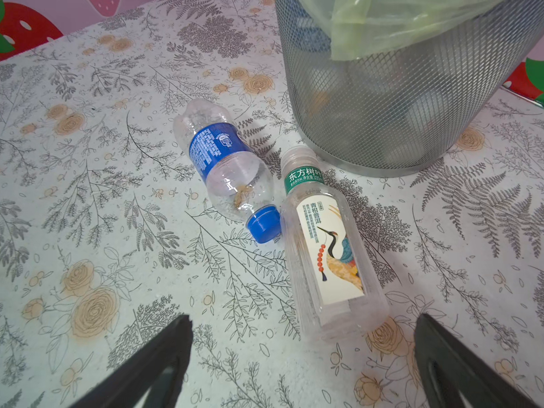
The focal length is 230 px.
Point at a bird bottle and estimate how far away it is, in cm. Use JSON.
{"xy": [341, 303], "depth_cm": 13.6}
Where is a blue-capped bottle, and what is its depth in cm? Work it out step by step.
Position in the image: (237, 177)
Opposite edges: (186, 109), (275, 236)
Size in pixels = sqrt((275 - 186)^2 + (236 - 109)^2) = 155 px
Physical size: about 15.0 cm
Depth = focal length * physical size / size in pixels = 230 * 15.0 / 155 = 22.3 cm
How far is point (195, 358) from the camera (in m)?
0.183
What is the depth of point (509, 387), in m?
0.060
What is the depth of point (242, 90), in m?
0.337
